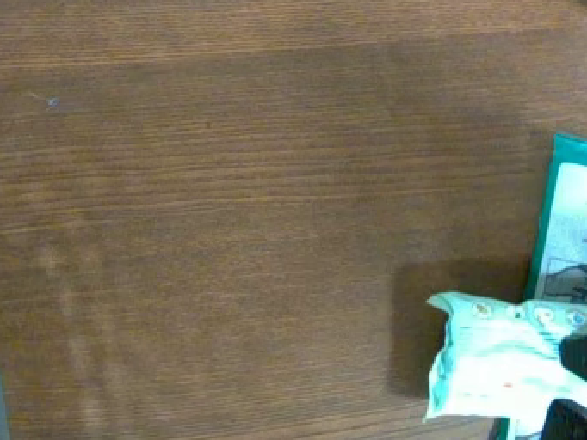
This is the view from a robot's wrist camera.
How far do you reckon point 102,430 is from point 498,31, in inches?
roughly 14.7in
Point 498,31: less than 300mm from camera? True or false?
false
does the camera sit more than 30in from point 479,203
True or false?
false
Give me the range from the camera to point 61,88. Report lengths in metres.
roughly 0.367m
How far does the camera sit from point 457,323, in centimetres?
roughly 33.2cm
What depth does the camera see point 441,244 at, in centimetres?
roughly 37.1cm
